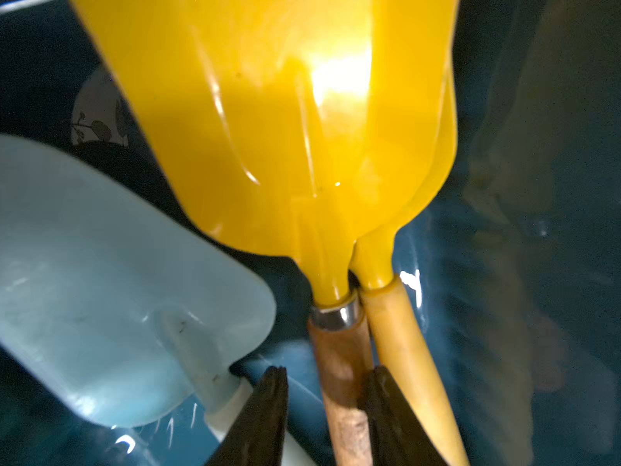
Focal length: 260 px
Input: my fingertips and the shovel at (127, 313): how far apart? Answer in mm.
Output: 69
